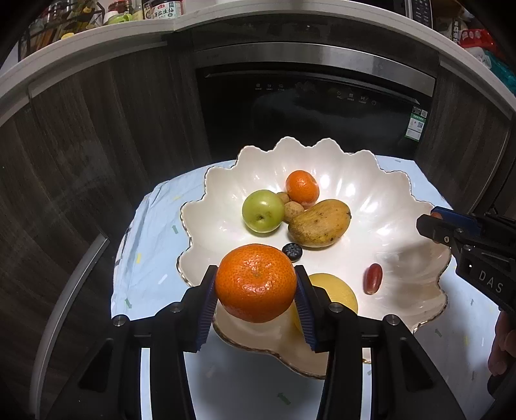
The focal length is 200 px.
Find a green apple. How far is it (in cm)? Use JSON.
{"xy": [263, 210], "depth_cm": 20.7}
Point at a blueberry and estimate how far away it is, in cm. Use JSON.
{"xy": [292, 251], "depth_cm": 20.3}
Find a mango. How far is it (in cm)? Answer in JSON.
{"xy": [319, 222], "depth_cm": 20.1}
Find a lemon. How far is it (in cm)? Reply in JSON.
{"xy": [341, 290], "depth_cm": 13.2}
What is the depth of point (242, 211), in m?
0.216
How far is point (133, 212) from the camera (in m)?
0.408
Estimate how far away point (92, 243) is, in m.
0.304
